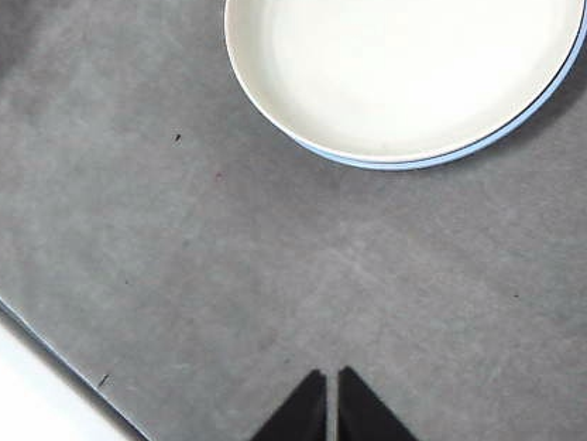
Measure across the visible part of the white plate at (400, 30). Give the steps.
Physical size ≈ 20.3 cm
Edges: (226, 33), (584, 33)
Size in the image = 584 - 226 = 358 px
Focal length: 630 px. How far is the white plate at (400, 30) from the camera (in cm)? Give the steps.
Distance from the camera = focal length · physical size / size in the image = 630 · 20.3 / 358 = 35.7 cm
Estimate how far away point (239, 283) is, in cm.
37.2
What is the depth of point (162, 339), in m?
0.374
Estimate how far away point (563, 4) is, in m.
0.345
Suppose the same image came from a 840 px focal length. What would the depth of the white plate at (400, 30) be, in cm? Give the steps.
Distance from the camera = focal length · physical size / size in the image = 840 · 20.3 / 358 = 47.6 cm
